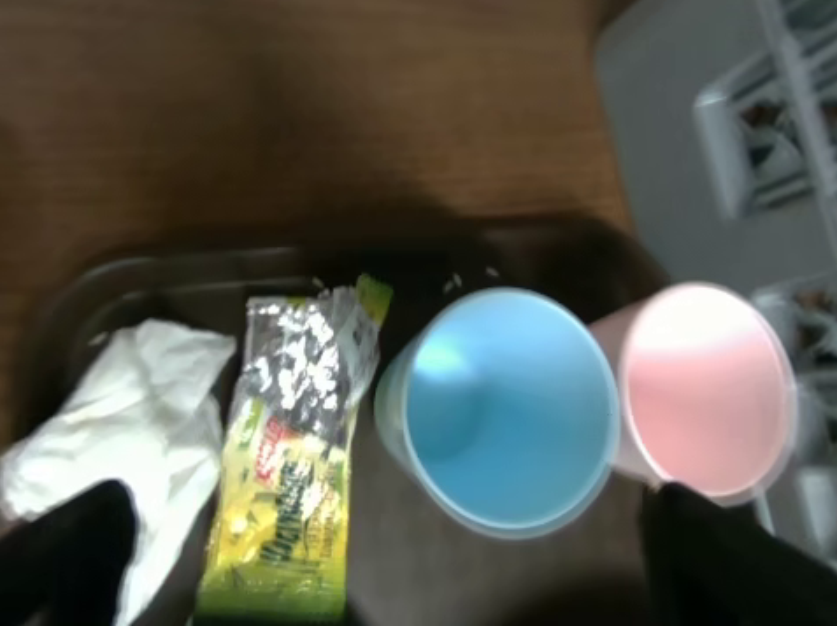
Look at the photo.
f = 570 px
Lining my fingers up with the black tray at pixel (434, 574) takes a sideways move of 1.8 cm to the right.
Lining my fingers up with the white napkin at pixel (134, 432) takes a sideways move of 9.3 cm to the left.
Lining my fingers up with the light blue cup at pixel (497, 407) takes a sideways move of 4.4 cm to the right.
The remaining forward travel before the fingers are even with the black tray at pixel (434, 574) is 10.3 cm.
Only counting the approach direction, the white napkin at pixel (134, 432) is forward of the fingertip plane by 9.3 cm.
In the wrist camera frame, the gripper points at the black tray at pixel (434, 574) by going down.
Counting only the direction the gripper points, the light blue cup at pixel (497, 407) is ahead of the jaw tips by 13.0 cm.
